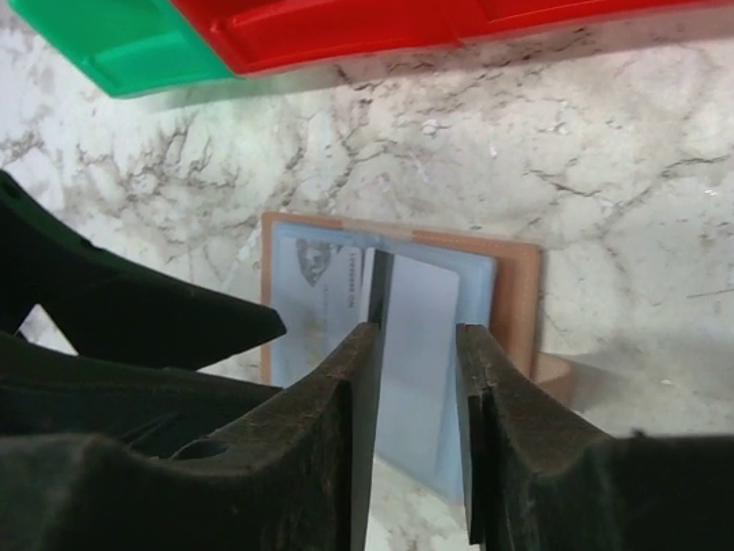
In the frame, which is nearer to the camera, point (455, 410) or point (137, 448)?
point (137, 448)

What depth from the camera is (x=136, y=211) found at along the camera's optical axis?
16.33 inches

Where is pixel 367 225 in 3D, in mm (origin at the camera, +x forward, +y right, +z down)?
(271, 1, -23)

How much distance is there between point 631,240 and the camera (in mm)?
187

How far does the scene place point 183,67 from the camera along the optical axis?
29.3 centimetres

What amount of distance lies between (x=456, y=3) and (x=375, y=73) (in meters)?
0.08

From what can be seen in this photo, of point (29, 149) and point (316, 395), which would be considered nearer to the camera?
point (316, 395)

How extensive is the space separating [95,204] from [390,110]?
0.29m

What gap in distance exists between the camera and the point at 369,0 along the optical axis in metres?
0.20

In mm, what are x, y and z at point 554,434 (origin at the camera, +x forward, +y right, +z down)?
(76, 25, 21)

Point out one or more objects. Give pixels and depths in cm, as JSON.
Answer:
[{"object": "striped card", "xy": [421, 320], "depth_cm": 23.5}]

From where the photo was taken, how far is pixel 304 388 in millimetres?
101

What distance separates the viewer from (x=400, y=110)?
0.819ft

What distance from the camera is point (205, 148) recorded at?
35.2 cm

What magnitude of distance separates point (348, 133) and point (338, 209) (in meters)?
0.04

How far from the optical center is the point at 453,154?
233 millimetres

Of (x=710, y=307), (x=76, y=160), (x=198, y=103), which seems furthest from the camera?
(x=76, y=160)

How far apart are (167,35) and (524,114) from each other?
0.569 feet
